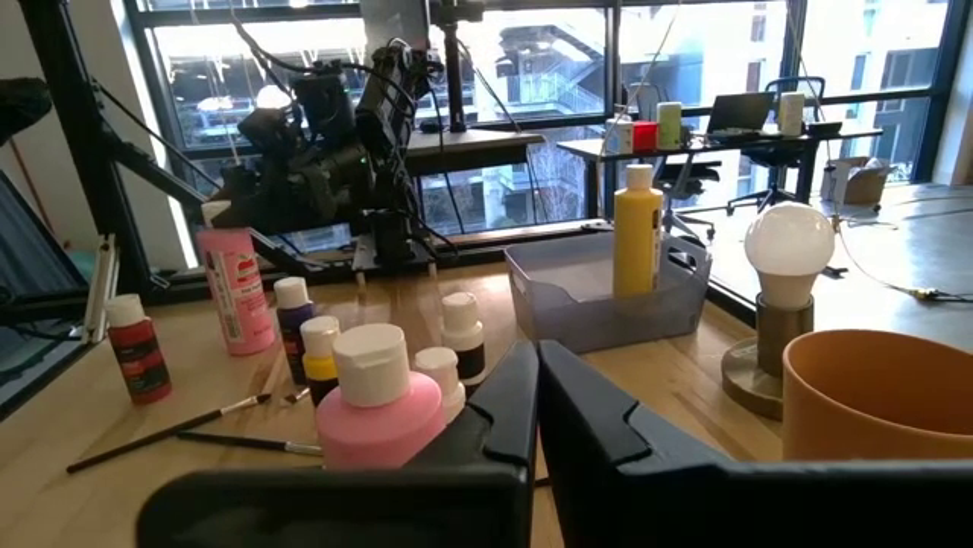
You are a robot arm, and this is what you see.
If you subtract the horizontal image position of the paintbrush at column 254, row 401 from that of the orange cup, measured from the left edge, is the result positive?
Yes.

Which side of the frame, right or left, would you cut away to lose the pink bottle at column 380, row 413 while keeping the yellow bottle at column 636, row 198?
Left.

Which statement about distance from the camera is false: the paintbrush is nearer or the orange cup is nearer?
The paintbrush is nearer.

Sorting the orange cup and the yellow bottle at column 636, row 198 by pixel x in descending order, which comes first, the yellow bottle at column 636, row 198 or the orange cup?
The orange cup.

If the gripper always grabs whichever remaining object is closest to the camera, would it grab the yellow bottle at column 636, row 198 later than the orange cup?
Yes.

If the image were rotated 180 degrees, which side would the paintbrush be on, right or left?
Right.

